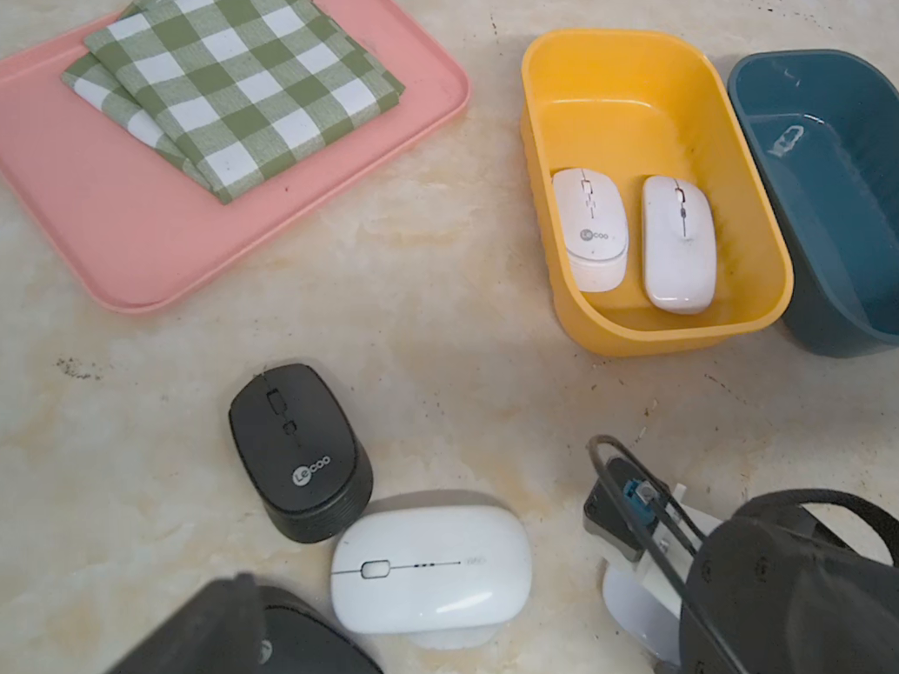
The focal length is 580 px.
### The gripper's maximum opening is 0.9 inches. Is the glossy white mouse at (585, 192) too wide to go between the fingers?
Yes

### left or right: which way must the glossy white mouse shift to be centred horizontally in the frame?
Left

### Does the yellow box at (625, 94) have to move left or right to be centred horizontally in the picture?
Left

